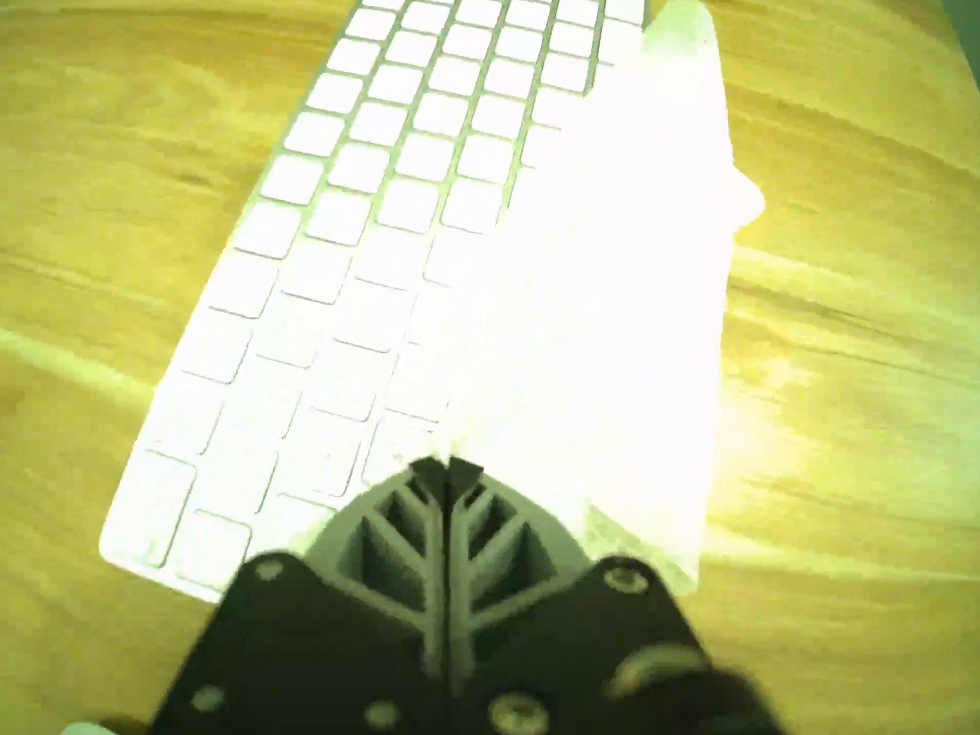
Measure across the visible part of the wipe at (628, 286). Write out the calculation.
Real span ≈ 7.2 cm
Edges: (479, 261), (723, 303)
Span in pixels = √((723 - 479)² + (303 - 261)²) = 248 px
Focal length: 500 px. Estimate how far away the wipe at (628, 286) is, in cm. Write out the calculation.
Depth = focal length · real span / span in pixels = 500 · 7.2 / 248 = 14.5 cm
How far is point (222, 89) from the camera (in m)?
0.179
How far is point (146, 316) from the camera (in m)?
0.144
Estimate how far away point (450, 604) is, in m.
0.077
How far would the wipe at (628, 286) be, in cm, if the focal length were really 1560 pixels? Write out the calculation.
Depth = focal length · real span / span in pixels = 1560 · 7.2 / 248 = 45.3 cm
